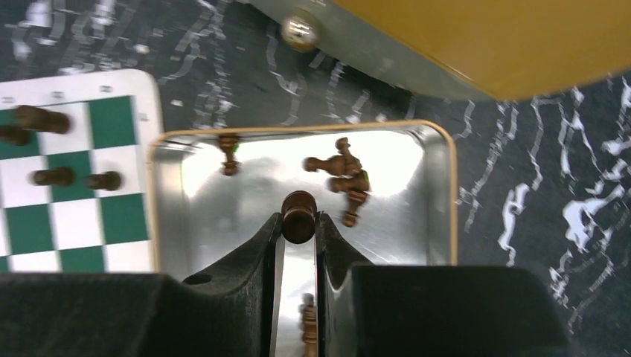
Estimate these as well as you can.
1. What left-right shift would put the TCP in line with the board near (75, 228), in inches? Answer in JSON. Count left as positive.
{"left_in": 7.0}
2. How far forward is the board, measured from the fingertips along where the gripper points, in inches? Answer in JSON.
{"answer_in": 2.0}
